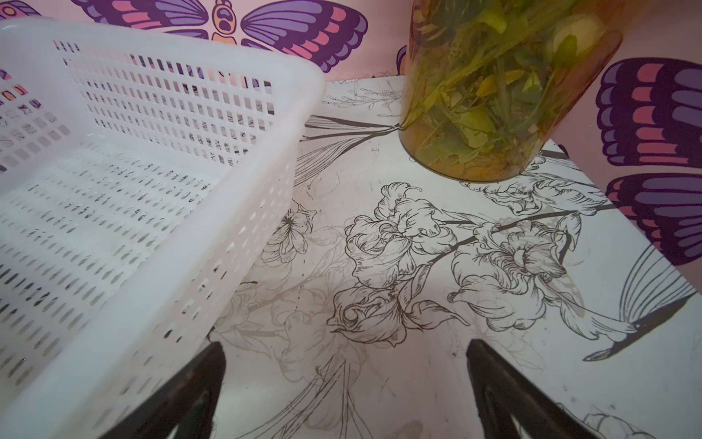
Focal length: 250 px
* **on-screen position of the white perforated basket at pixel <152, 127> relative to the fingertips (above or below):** Above
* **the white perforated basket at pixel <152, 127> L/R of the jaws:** Left
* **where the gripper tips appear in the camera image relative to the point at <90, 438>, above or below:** Above
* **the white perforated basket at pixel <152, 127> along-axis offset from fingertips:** 20.3 cm
